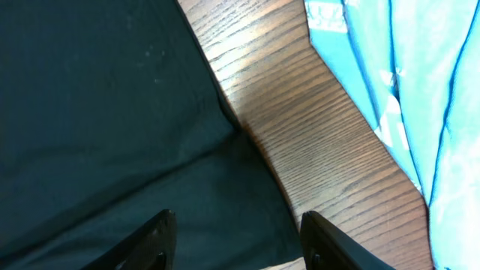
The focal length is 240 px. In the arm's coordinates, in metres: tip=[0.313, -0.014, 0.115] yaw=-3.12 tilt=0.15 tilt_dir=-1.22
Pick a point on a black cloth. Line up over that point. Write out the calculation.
Black cloth: at (124, 146)
Spot straight below the gripper: (245, 133)
Error right in the image: about -0.112 m
Error up in the image: about -0.016 m
Image right, in the arm's axes = (cos(yaw), sin(yaw)) = (cos(-3.12), sin(-3.12)) = (-1.000, -0.022)
Image up, in the arm's axes = (-sin(yaw), cos(yaw)) = (0.022, -1.000)
Move = error right * image right + error up * image up = -0.112 * (-1.000, -0.022) + (-0.016) * (0.022, -1.000) = (0.112, 0.018) m
Target = tip + move = (0.313, -0.014) + (0.112, 0.018) = (0.425, 0.004) m
Distance to move = sqrt(0.112^2 + 0.018^2) = 0.113 m
Lined up before the move (within 0.02 m)? 0.113 >= 0.02, so no
